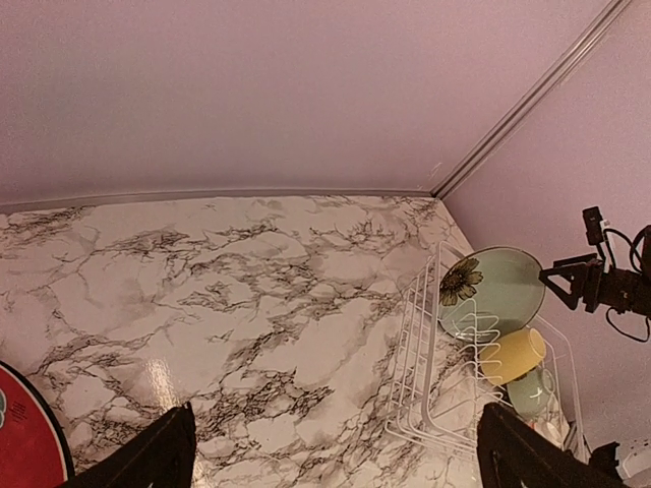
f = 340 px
<question>Measure the straight-line distance from the surface at 265,443 to the surface at 376,271. Measure in cm.</question>
<answer>About 34.2 centimetres apart.</answer>
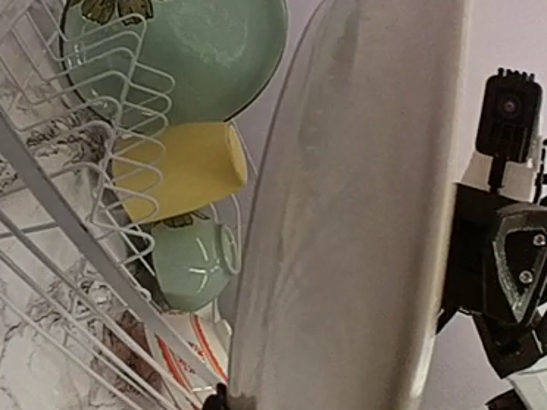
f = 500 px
<question>Measure the straight-line distance from the surface at 499,24 to the surface at 206,72. Measure in cm.</question>
<answer>About 47.5 centimetres apart.</answer>
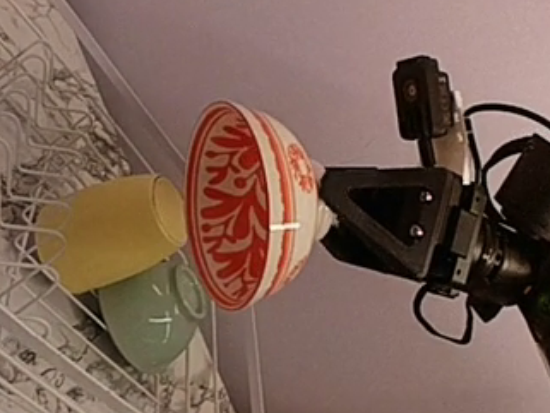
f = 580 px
<question>Measure the straight-line distance from the surface at 442,247 to the surface at 191,24. Measure in cm.</question>
<answer>About 53.1 centimetres apart.</answer>
